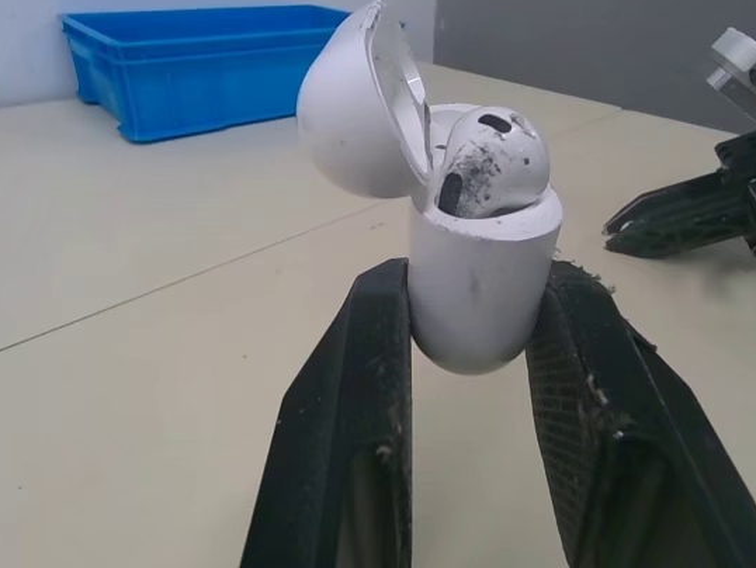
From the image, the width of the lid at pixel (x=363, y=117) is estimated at 2 cm.
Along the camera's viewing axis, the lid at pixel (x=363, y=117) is 6 cm out.
